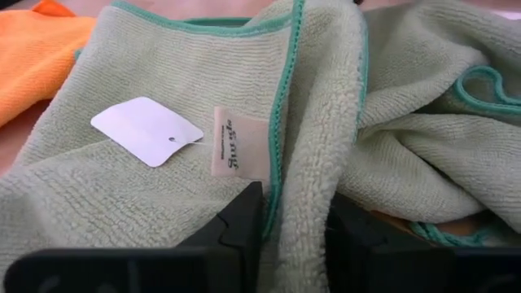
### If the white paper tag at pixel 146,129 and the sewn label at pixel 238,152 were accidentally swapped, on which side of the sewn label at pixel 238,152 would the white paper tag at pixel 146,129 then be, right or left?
Right.

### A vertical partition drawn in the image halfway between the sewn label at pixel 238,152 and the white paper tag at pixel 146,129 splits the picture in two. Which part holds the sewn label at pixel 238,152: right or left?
Right.

